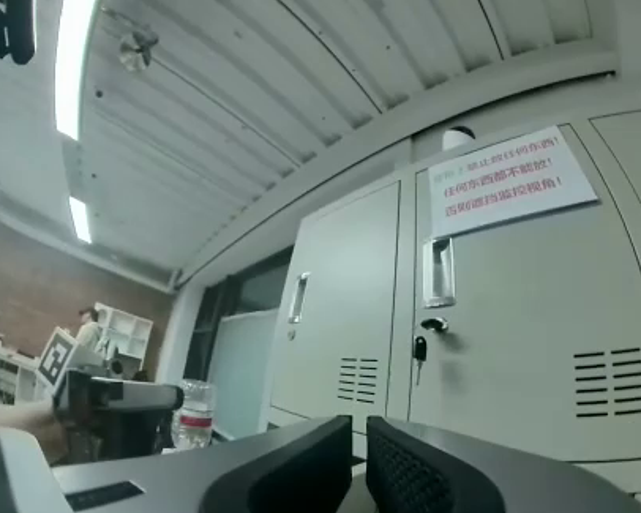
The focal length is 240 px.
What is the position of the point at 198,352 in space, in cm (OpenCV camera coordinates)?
(-183.2, 133.0, 319.5)

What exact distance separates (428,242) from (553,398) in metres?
0.241

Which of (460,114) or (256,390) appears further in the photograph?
(256,390)

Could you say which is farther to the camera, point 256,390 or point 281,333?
point 256,390

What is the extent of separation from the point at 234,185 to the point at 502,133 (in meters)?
2.163

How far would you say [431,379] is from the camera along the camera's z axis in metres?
0.220

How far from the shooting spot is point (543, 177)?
221 mm

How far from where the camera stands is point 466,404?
7.07 inches

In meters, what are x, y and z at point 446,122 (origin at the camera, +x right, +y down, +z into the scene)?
(0.626, -0.738, 1.101)

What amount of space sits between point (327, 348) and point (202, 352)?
3305mm

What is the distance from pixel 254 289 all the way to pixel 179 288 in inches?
92.74

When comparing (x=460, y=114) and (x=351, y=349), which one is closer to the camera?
(x=351, y=349)

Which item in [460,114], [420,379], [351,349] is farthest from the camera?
[460,114]

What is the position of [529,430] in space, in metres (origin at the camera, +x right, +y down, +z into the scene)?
(0.183, 0.150, 0.125)

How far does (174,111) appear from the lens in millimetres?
1508

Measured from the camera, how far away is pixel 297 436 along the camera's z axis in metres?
0.075

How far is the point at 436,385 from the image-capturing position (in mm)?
212

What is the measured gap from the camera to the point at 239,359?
222.2cm

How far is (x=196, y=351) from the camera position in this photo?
10.622 feet

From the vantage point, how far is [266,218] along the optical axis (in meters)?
2.091

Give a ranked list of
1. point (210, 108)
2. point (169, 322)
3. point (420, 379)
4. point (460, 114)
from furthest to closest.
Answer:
point (169, 322), point (210, 108), point (460, 114), point (420, 379)

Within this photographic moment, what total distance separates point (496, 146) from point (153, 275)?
5007mm

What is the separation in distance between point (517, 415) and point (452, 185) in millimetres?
315
